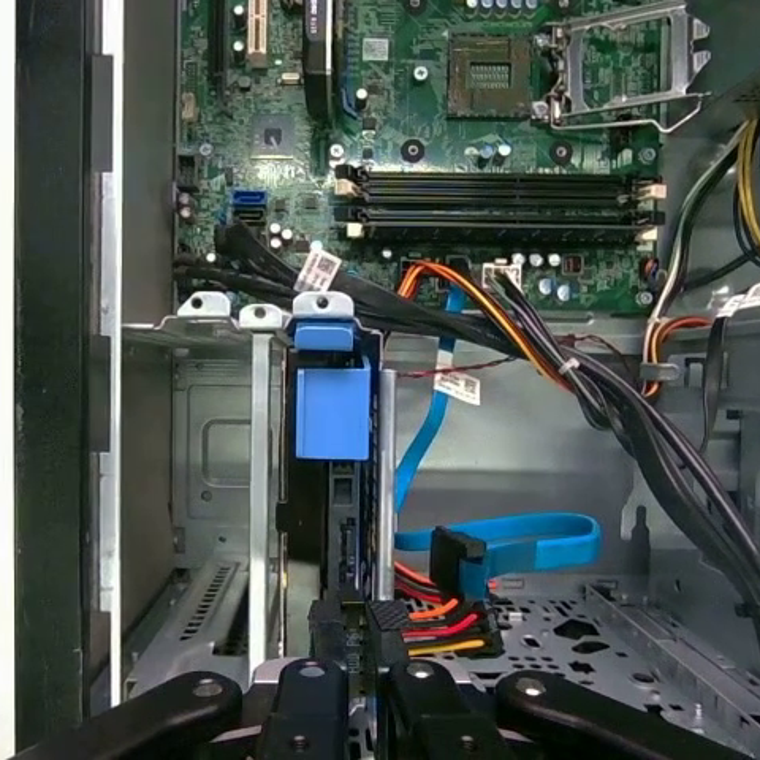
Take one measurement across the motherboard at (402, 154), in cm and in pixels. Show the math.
Physical size ≈ 24.4 cm
Endpoints: (179, 152), (659, 158)
Apparent size = √((659 − 179)² + (158 − 152)²) = 480 px
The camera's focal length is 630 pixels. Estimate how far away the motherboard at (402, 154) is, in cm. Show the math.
Distance = focal length × physical size ÷ apparent size = 630 × 24.4 ÷ 480 = 32.0 cm
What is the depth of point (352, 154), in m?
0.321
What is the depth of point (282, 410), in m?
0.188
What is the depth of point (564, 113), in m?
0.315
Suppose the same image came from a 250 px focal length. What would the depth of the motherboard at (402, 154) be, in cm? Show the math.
Distance = focal length × physical size ÷ apparent size = 250 × 24.4 ÷ 480 = 12.7 cm
